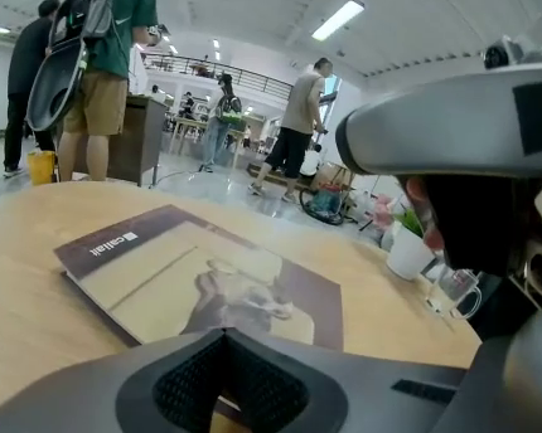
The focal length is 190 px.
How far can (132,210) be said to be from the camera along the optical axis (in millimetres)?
251

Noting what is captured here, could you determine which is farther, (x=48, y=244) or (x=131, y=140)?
(x=131, y=140)

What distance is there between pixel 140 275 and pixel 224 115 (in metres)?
3.02

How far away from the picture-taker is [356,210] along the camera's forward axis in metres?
3.48

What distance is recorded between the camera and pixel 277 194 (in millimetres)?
3099

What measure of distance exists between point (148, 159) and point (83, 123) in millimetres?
558

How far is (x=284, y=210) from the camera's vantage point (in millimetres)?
2442

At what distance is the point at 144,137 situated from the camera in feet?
3.62

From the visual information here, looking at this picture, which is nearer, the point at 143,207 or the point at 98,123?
the point at 143,207

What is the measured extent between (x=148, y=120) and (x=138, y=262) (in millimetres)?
1379

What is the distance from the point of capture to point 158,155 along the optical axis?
4.938 feet

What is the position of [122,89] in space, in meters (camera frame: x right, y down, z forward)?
(-0.767, -0.748, 0.763)

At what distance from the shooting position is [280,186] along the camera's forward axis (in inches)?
145.99

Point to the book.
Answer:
(187, 278)

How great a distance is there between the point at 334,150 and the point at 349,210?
6.395 ft

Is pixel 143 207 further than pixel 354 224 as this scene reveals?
No

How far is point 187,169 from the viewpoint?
269.5 centimetres

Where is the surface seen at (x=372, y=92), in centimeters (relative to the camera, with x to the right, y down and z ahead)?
(224.6, -260.7, 369.9)
